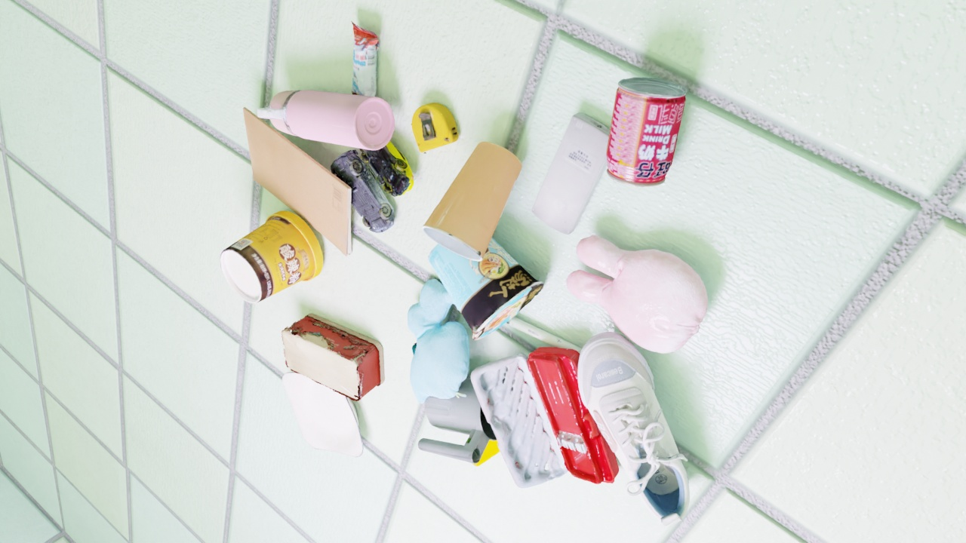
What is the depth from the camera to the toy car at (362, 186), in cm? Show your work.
Edge pixels: (342, 153), (388, 229)
Actual size parallel to the image plane ≈ 12.2 cm
Apparent size = √((388 − 342)² + (229 − 153)²) = 89 px
Focal length ≈ 690 px
Distance = focal length × actual size ÷ apparent size = 690 × 12.2 ÷ 89 = 94.6 cm
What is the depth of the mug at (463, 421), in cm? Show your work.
Edge pixels: (446, 399), (477, 465)
Actual size parallel to the image plane ≈ 10.2 cm
Apparent size = √((477 − 446)² + (465 − 399)²) = 73 px
Distance = focal length × actual size ÷ apparent size = 690 × 10.2 ÷ 73 = 96.4 cm
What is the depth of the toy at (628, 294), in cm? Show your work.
Edge pixels: (580, 240), (695, 333)
Actual size parallel to the image plane ≈ 16.4 cm
Apparent size = √((695 − 580)² + (333 − 240)²) = 148 px
Distance = focal length × actual size ÷ apparent size = 690 × 16.4 ÷ 148 = 76.5 cm
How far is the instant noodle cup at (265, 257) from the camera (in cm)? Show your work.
Edge pixels: (235, 288), (313, 231)
Actual size parallel to the image plane ≈ 14.9 cm
Apparent size = √((313 − 235)² + (288 − 231)²) = 97 px
Distance = focal length × actual size ÷ apparent size = 690 × 14.9 ÷ 97 = 106.0 cm
